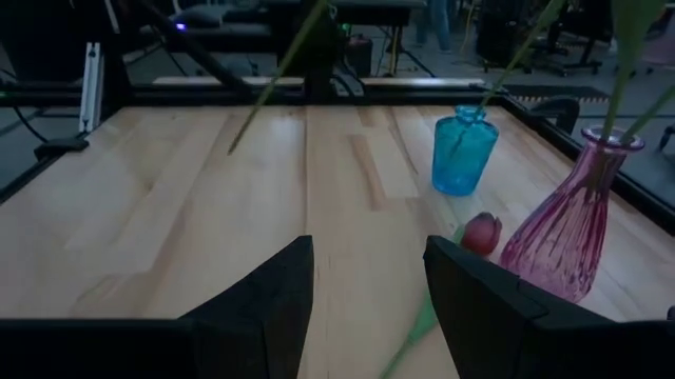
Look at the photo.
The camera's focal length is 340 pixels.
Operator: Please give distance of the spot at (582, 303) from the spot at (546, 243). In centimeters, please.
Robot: Just about 7.5 cm.
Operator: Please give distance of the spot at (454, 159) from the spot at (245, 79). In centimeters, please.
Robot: Just about 45.7 cm.
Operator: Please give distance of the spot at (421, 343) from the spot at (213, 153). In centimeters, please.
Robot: Just about 36.5 cm.
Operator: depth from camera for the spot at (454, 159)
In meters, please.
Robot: 0.396 m from the camera.
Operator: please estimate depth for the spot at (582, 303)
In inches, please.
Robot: 11.1 in, roughly.
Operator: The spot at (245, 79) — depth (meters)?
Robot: About 0.668 m.
